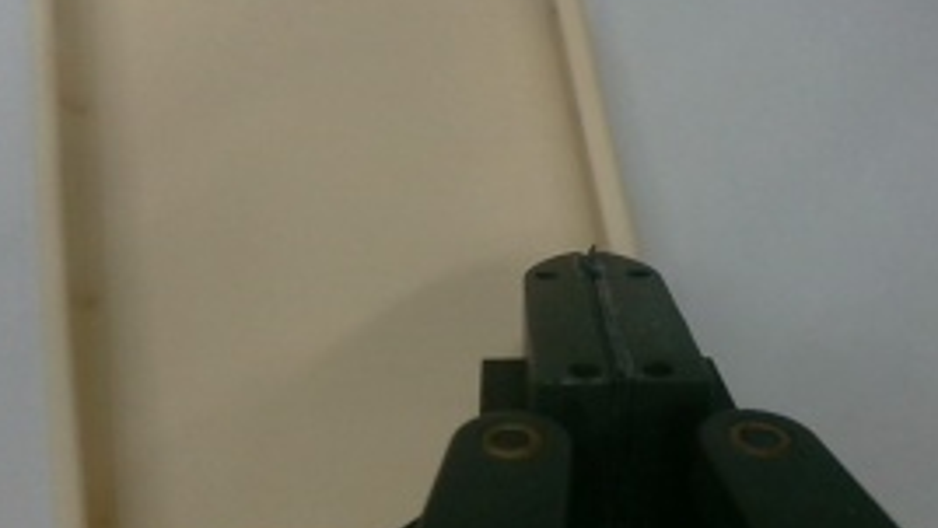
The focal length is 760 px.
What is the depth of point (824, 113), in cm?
13.0
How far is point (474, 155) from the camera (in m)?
0.12
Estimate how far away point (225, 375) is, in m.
0.10
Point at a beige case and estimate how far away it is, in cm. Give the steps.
Pixel: (327, 159)
Opposite edges: (49, 236), (626, 214)
Size in the image = √((626 - 49)² + (236 - 214)²) = 577 px
Actual size ≈ 8.8 cm
Distance = focal length × actual size / size in the image = 760 × 8.8 / 577 = 11.6 cm
